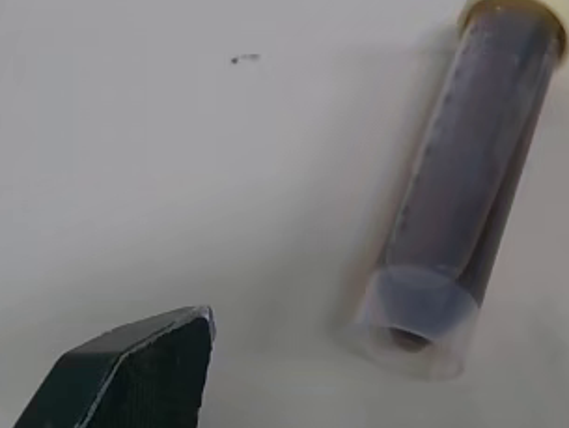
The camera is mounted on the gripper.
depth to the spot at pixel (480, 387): 16.3 centimeters
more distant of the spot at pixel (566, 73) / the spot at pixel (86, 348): the spot at pixel (566, 73)
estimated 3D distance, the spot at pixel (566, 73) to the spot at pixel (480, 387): 11.0 centimeters
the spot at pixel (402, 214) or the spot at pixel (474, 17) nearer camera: the spot at pixel (402, 214)
